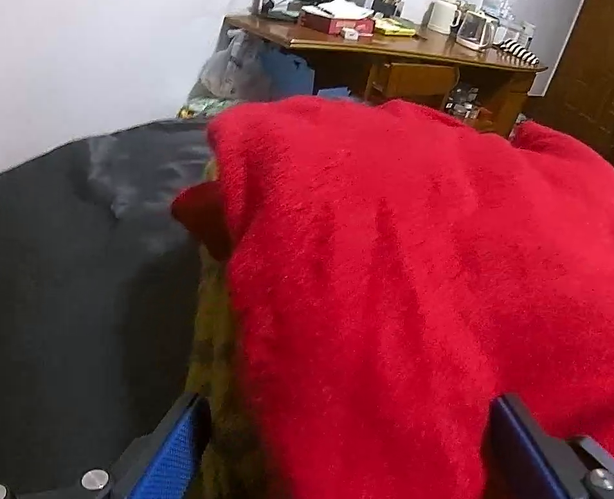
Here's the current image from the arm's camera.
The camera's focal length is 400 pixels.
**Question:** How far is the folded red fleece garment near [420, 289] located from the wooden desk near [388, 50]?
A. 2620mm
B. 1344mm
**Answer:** B

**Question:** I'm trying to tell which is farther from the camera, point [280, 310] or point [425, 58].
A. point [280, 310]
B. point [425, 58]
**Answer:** B

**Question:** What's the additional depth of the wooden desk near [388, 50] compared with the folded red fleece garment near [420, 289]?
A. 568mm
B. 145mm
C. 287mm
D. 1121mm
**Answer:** D

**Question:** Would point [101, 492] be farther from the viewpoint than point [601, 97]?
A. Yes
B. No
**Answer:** B

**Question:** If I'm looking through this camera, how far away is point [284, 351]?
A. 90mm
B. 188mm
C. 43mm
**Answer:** A

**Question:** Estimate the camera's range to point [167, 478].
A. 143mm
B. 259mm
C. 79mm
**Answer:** C

